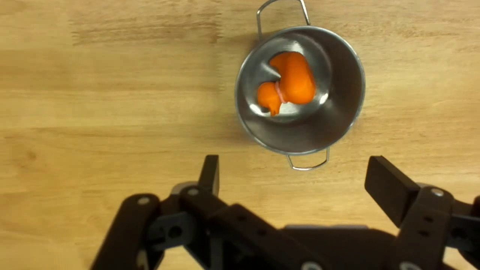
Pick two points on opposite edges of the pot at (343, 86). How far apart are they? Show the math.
Real size ~ 9.9 cm
Edges: (259, 143), (340, 37)
Size in pixels = sqrt((340 - 259)**2 + (143 - 37)**2) = 133 px
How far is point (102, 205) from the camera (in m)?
0.321
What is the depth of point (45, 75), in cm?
26.2
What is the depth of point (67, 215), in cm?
32.7
